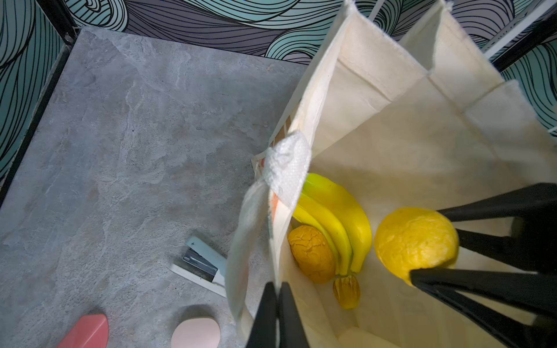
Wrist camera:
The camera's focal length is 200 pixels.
If a rail moved the gripper sideways until it reached the yellow fruit at (416, 237), would it carry the gripper left or right in the camera image? Answer in JSON.
Answer:
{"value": "right"}
If a depth image from this camera shows near things brighter, would the wrinkled yellow-orange fruit at (312, 253) appear brighter than the yellow fruit at (416, 237)? Answer in JSON.
Answer:
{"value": "no"}
Suppose the image is rotated so its left edge becomes the top edge. Would the yellow fruit at (416, 237) be below or above the wrinkled yellow-orange fruit at (312, 253)? Answer in JSON.
Answer:
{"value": "below"}
